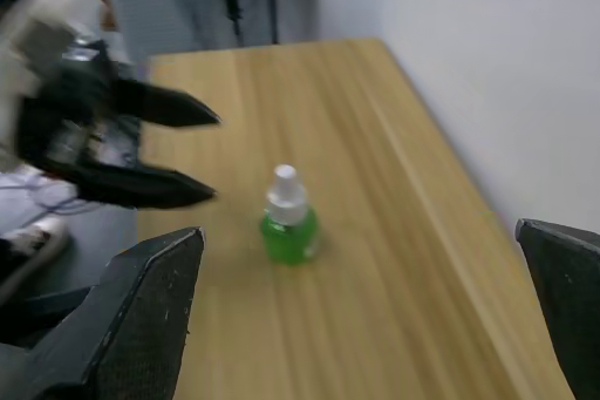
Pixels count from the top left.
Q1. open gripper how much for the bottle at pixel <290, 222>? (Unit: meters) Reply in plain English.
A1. The bottle at pixel <290, 222> is roughly 0.036 meters across.

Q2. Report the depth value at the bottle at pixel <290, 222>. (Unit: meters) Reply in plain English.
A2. In camera coordinates, the bottle at pixel <290, 222> has a depth of 0.324 meters.

